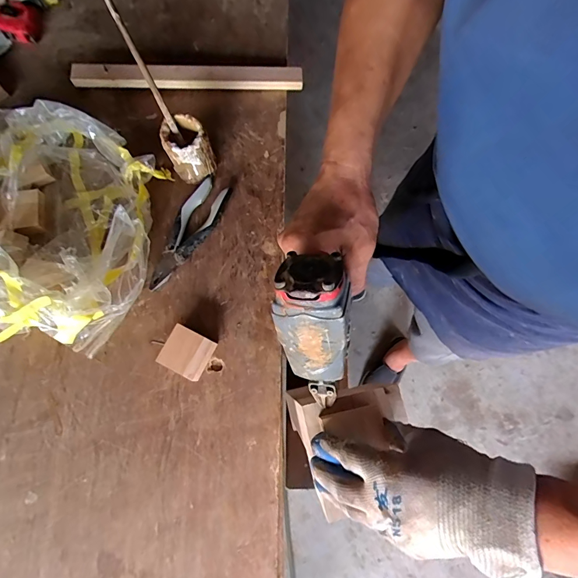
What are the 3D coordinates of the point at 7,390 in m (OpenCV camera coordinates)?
(-0.395, 0.143, 0.523)

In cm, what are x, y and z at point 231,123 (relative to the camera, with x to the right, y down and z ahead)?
(-9.8, -28.1, 63.4)

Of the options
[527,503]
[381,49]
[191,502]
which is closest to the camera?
[527,503]

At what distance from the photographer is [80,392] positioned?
0.528 meters

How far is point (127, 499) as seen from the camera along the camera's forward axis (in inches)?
19.52

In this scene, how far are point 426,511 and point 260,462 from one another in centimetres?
28.1

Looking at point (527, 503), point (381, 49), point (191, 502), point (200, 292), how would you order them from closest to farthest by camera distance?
point (527, 503), point (381, 49), point (191, 502), point (200, 292)

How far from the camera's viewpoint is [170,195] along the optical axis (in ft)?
1.972

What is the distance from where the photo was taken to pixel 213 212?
577 mm

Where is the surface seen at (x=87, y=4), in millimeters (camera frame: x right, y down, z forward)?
(-342, -482, 632)

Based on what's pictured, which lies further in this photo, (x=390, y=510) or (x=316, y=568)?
(x=316, y=568)

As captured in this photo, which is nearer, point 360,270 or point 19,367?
point 360,270

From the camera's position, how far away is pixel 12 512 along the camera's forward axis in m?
0.488

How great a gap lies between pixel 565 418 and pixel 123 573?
1341 millimetres

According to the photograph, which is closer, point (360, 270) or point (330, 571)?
point (360, 270)

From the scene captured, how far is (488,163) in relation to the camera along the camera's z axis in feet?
0.962

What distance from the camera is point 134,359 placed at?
54.2 cm

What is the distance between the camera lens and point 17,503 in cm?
49.0

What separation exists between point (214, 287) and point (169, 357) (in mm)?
124

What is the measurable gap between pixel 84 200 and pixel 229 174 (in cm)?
23.2

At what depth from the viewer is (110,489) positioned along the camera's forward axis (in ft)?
1.636

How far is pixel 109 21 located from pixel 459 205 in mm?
665

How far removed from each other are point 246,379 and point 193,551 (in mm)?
225
